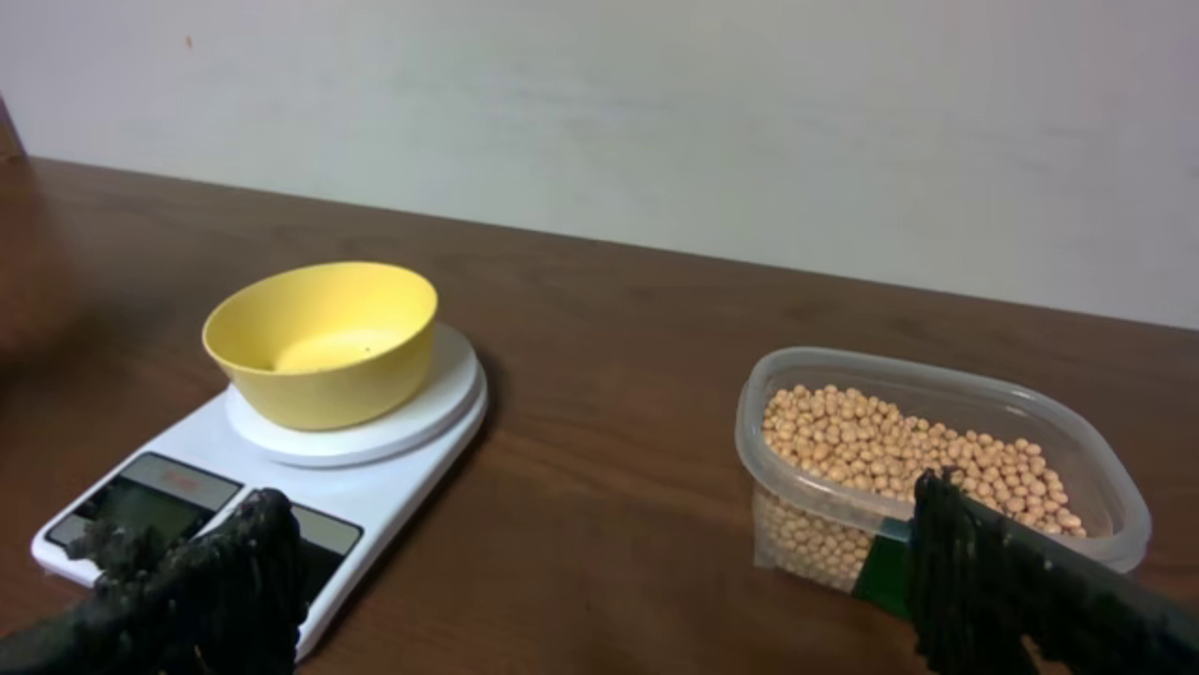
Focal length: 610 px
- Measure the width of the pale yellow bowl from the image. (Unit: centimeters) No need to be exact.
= 11
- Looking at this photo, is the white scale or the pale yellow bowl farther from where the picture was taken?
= pale yellow bowl
